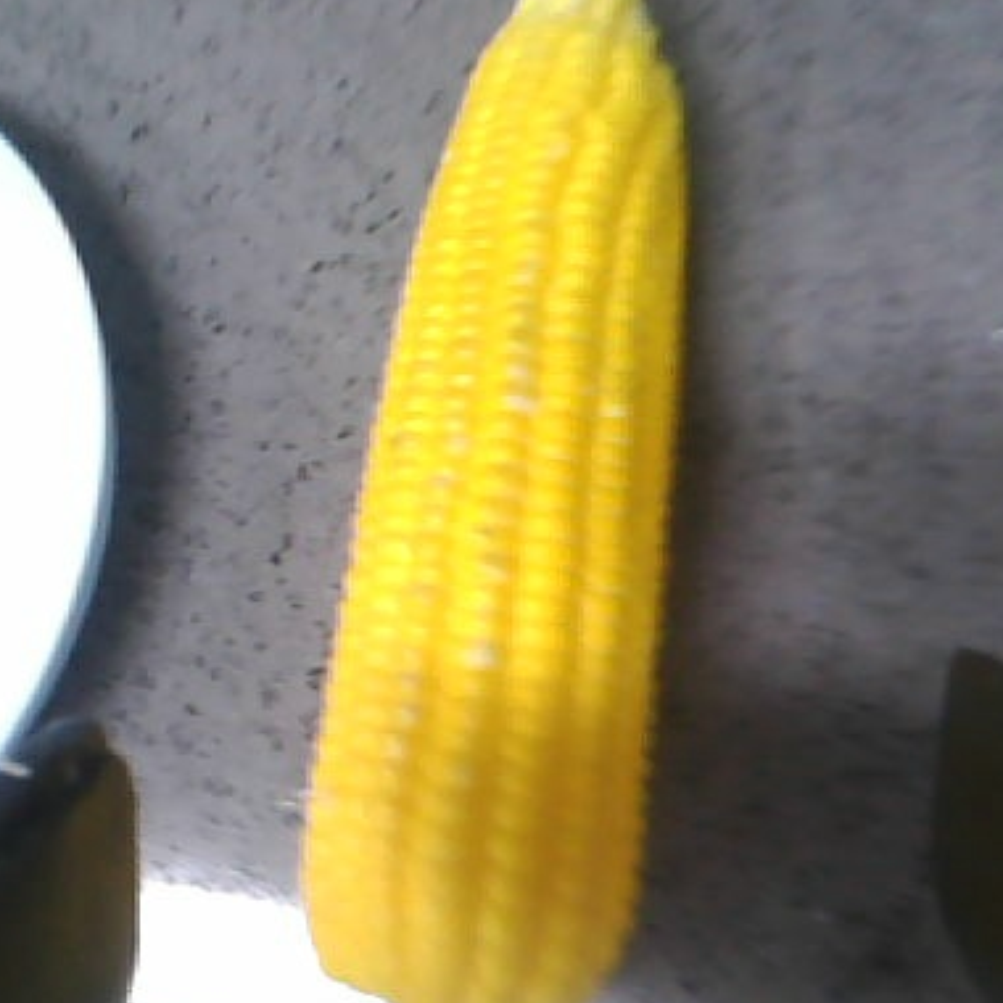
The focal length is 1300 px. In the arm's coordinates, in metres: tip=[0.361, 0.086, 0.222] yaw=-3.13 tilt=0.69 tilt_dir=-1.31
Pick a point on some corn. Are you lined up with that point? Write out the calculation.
Corn: at (479, 777)
Spot straight below the gripper: (679, 830)
Offset right in the image ≈ -0.021 m
Offset up in the image ≈ 0.006 m
Image right, in the arm's axes = (cos(yaw), sin(yaw)) = (cos(-3.13), sin(-3.13)) = (-1.000, -0.012)
Image up, in the arm's axes = (-sin(yaw), cos(yaw)) = (0.012, -1.000)
Move = offset right × image right + offset up × image up = -0.021 × (-1.000, -0.012) + 0.006 × (0.012, -1.000) = (0.021, -0.006) m
Target = tip + move = (0.361, 0.086) + (0.021, -0.006) = (0.382, 0.080) m
Length of the move = √(0.021² + (-0.006)²) = 0.022 m
Lined up (within 0.02 m)? 0.022 ≥ 0.02, so no
